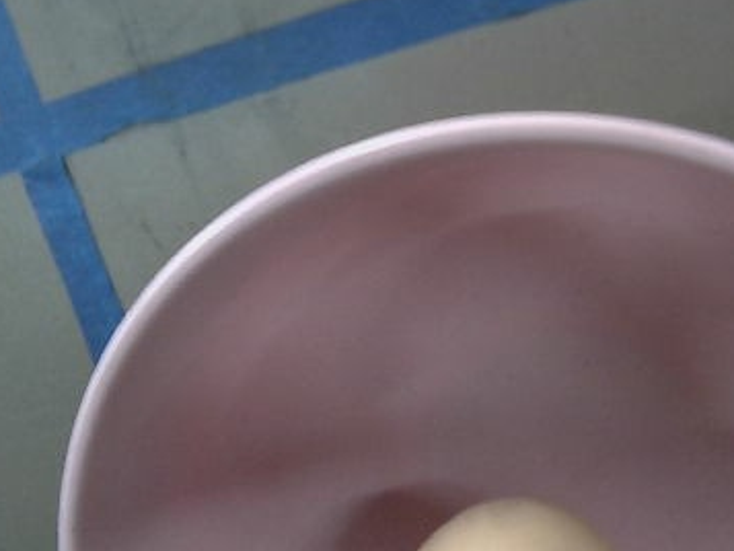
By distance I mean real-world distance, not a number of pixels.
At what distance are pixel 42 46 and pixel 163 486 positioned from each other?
88 millimetres

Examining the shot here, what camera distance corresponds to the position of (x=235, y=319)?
14.0cm

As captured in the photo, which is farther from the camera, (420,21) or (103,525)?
(420,21)

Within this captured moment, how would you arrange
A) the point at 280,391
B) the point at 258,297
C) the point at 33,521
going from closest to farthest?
the point at 258,297
the point at 280,391
the point at 33,521

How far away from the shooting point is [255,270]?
132 mm

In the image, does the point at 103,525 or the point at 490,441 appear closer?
the point at 103,525

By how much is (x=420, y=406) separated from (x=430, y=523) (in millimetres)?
23

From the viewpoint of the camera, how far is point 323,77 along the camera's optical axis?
0.554 feet

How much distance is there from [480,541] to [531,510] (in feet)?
0.03

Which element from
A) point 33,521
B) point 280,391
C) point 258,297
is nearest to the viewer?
point 258,297

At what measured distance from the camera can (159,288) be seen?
0.12 metres

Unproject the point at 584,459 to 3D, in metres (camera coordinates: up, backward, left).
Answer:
(-0.032, -0.163, -0.038)

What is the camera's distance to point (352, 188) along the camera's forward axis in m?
0.12

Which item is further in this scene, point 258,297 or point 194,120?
point 194,120

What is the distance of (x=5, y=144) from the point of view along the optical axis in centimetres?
19.0

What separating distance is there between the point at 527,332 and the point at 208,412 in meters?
0.05

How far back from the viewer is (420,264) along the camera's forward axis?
15.5 cm

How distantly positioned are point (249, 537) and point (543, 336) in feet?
0.20

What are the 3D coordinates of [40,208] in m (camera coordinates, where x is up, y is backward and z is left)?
(0.013, -0.191, 0.063)

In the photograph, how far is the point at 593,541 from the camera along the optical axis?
0.460 ft

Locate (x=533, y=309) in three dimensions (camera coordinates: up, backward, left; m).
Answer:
(-0.006, -0.157, -0.028)

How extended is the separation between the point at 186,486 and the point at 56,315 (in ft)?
0.20

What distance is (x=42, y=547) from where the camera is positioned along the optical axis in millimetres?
210
